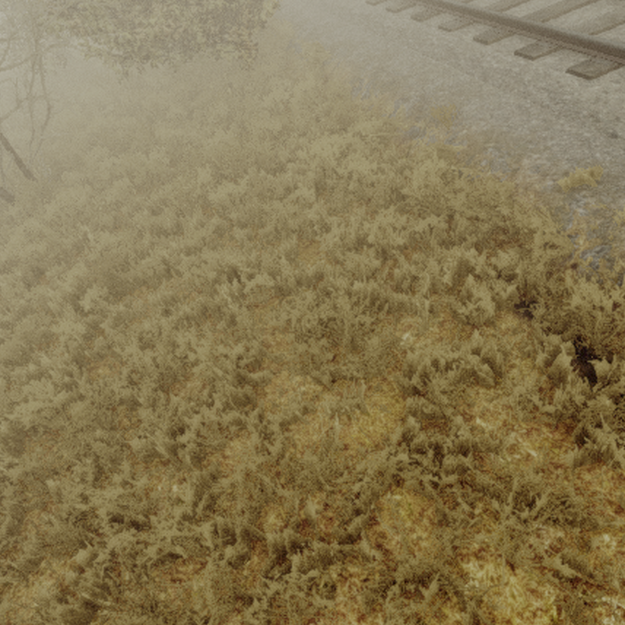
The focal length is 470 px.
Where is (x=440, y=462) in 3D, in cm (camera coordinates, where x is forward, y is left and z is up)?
(382, -96, -113)

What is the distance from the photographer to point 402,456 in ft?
11.1

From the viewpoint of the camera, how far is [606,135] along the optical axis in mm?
5245

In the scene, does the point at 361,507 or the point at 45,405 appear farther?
the point at 45,405

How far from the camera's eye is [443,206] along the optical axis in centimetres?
530

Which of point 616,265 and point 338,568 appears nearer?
point 338,568

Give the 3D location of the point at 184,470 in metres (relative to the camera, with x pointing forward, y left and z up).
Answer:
(4.26, 1.17, -1.40)

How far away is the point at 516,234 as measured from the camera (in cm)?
508

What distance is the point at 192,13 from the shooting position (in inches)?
339

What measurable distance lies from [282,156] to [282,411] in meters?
4.42

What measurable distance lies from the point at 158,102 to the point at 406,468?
9134mm

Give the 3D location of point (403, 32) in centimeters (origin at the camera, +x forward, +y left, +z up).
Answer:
(846, -169, 525)

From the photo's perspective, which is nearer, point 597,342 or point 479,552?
point 479,552

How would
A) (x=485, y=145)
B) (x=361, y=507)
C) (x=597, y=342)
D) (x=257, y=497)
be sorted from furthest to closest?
(x=485, y=145)
(x=597, y=342)
(x=257, y=497)
(x=361, y=507)

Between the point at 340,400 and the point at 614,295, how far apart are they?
2.37 m

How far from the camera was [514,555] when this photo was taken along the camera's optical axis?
3.27 m

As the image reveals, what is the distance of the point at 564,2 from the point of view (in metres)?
7.40

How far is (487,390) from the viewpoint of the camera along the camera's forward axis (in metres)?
4.19

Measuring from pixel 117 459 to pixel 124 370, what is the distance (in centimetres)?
82

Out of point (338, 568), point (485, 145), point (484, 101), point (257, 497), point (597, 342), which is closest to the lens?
point (338, 568)

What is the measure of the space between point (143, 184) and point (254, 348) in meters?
4.80

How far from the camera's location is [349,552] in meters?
3.53

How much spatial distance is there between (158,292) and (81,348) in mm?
1158
